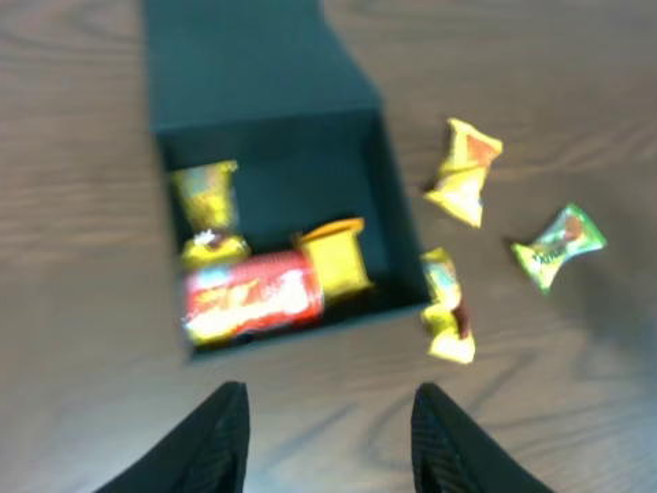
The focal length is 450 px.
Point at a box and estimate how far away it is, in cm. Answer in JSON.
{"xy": [264, 97], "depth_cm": 38.1}
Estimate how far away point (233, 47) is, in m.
0.44
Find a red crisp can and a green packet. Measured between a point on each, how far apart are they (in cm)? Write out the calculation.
Red crisp can: pixel (256, 295), depth: about 34.1 cm
Green packet: pixel (572, 238), depth: about 45.8 cm
Difference in the image plane: about 31.1 cm
Depth difference = 45.8 - 34.1 = 11.7 cm
Distance = sqrt(difference in the image plane^2 + depth difference^2) = sqrt(31.1^2 + 11.7^2) = 33.2 cm
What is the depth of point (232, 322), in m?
0.34
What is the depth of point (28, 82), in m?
0.42
